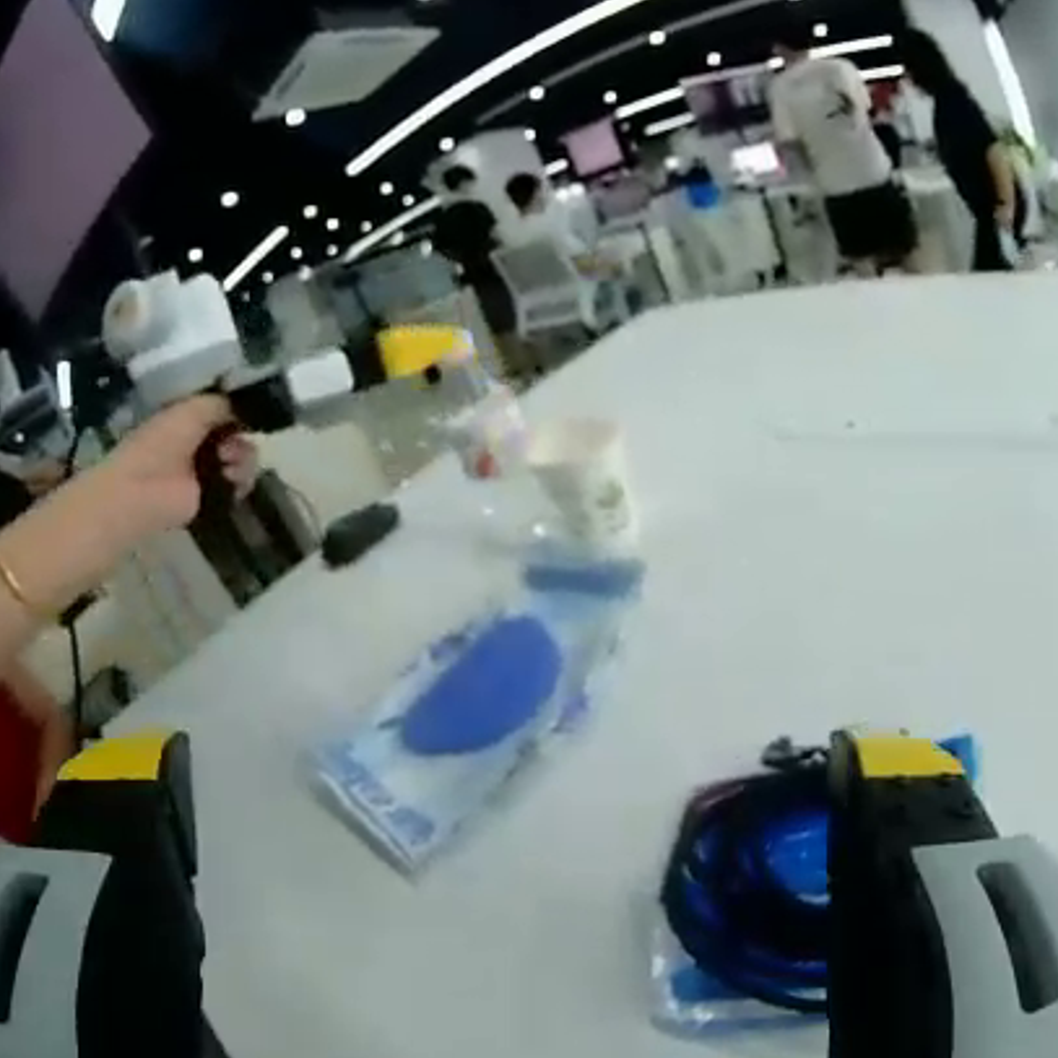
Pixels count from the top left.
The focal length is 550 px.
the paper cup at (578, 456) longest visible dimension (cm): 9.7
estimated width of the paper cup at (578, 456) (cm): 5.6
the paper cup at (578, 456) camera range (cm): 37.7
